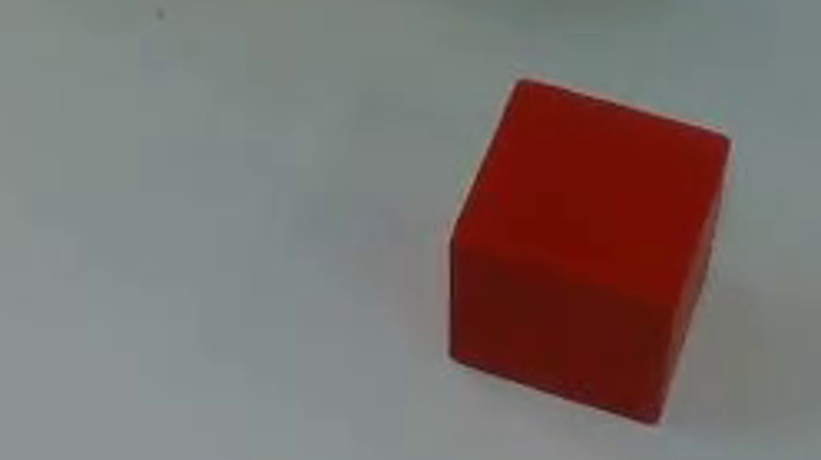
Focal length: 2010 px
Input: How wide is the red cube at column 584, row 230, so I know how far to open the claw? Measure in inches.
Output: About 2.0 inches across.
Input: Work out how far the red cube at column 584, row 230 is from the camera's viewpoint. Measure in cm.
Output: Looks like 41.7 centimeters.
